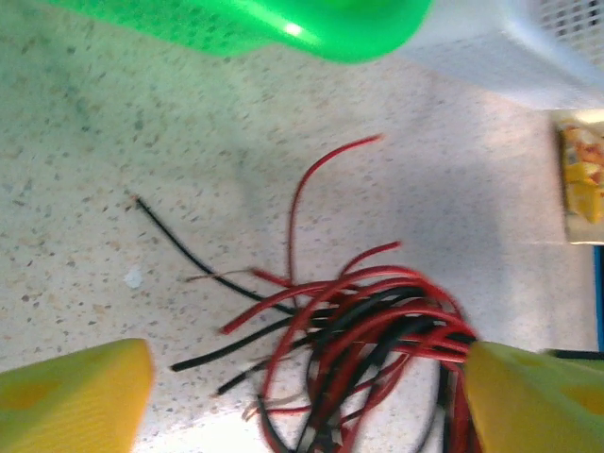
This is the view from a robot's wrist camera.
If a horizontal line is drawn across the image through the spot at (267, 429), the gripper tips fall above it.
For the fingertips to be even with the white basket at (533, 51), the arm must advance 5.9 inches.
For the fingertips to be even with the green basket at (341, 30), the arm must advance 2.6 inches.
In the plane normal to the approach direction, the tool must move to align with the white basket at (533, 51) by 4.7 inches right and 2.7 inches up.
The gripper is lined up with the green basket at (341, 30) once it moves 0.4 inches right and 3.0 inches up.
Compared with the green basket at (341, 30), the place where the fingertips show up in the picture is lower.
